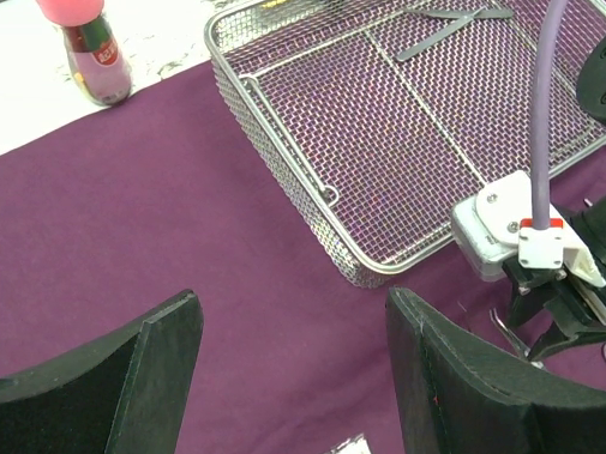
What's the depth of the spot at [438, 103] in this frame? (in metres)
It's roughly 0.453 metres from the lens.
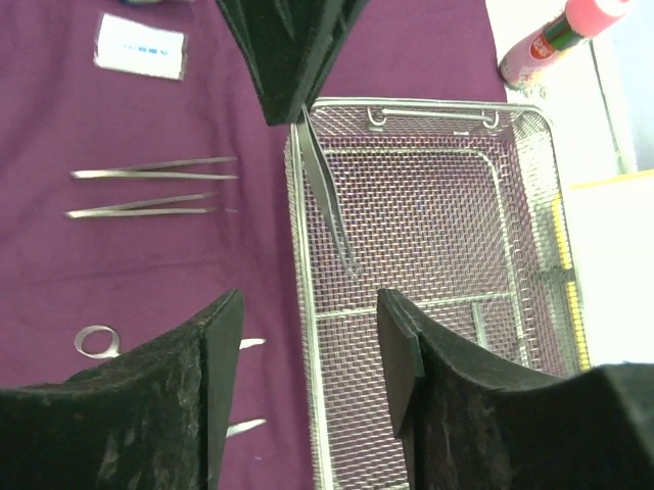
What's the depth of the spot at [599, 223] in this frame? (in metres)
It's roughly 0.391 metres from the lens.
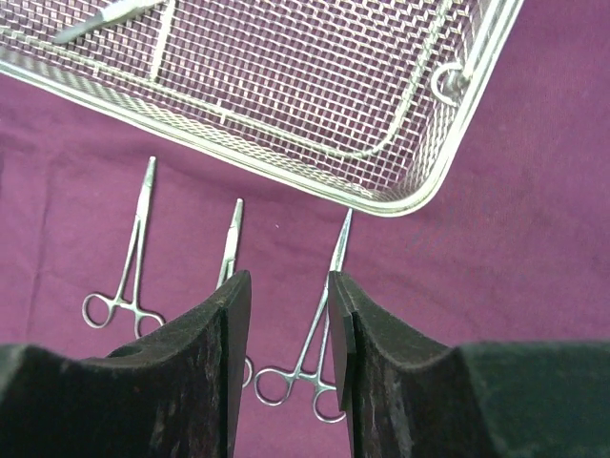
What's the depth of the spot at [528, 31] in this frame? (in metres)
It's roughly 0.207 metres from the lens.
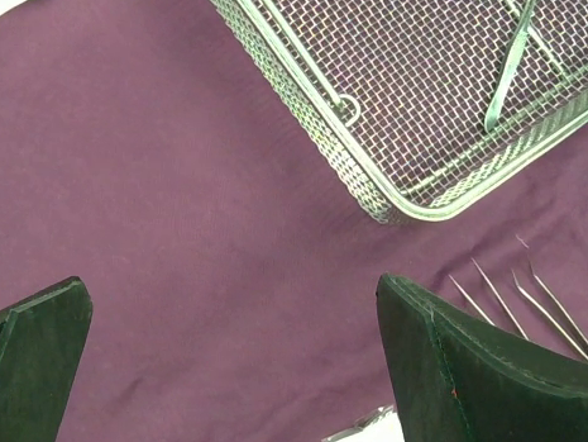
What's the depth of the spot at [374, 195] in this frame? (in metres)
It's roughly 0.262 metres from the lens.
